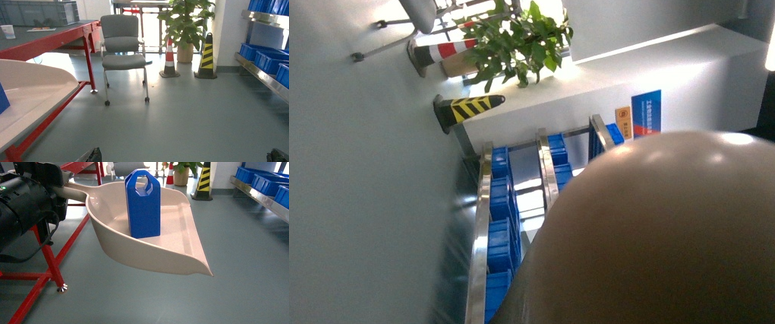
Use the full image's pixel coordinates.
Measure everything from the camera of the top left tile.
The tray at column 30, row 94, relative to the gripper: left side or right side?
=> left
